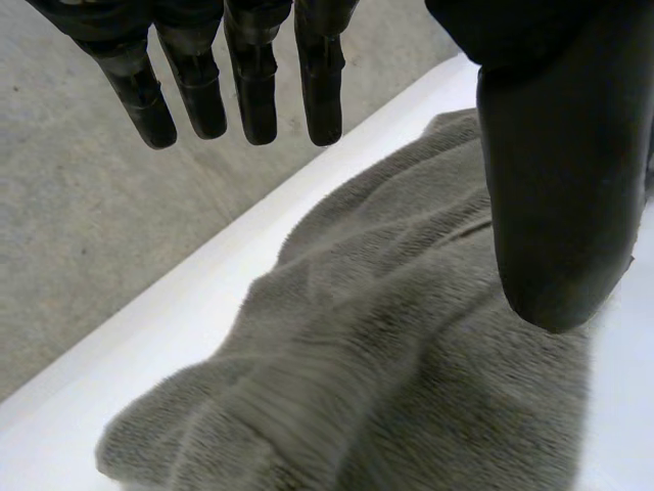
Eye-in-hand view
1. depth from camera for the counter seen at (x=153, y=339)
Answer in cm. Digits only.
45.0
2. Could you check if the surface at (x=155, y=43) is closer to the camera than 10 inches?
no
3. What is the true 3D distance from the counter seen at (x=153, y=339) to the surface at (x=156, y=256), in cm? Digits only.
22.0
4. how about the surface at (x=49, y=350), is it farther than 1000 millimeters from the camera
no
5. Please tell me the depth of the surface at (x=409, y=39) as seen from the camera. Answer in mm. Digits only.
907
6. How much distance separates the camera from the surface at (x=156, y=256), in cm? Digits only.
63.5
